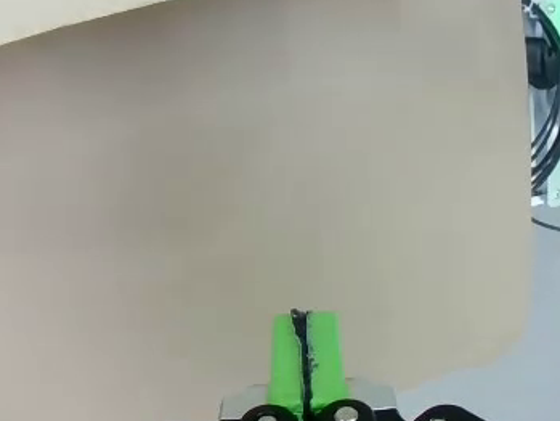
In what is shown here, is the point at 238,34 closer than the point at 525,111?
Yes

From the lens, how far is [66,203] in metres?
0.394

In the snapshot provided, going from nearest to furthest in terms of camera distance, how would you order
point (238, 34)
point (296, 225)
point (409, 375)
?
point (238, 34) → point (296, 225) → point (409, 375)

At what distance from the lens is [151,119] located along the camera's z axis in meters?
0.386

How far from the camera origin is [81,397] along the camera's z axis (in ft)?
1.473

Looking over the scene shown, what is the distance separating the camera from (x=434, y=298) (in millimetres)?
474

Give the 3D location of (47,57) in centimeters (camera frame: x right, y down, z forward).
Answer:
(-15.6, -10.2, 35.8)

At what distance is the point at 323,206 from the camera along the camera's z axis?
1.406ft

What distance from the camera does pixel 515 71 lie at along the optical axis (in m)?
0.421

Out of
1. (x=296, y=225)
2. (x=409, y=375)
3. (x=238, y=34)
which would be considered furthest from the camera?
(x=409, y=375)

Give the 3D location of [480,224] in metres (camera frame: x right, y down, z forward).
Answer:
(0.165, 0.012, 0.459)

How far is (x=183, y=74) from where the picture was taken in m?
0.379

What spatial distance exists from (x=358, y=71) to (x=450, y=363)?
0.912 feet

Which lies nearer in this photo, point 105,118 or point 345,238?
point 105,118

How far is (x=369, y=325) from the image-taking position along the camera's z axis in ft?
1.547

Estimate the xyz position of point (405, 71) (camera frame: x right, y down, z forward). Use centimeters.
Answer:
(9.1, -10.0, 40.5)

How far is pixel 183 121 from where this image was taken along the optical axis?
1.278 ft

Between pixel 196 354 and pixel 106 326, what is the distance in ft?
0.245

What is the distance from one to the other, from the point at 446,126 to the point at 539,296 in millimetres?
958

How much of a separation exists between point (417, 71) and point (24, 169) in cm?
29.0

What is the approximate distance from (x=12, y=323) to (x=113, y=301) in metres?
0.086

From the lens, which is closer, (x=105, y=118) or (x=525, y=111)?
(x=105, y=118)

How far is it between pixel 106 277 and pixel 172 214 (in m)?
0.070
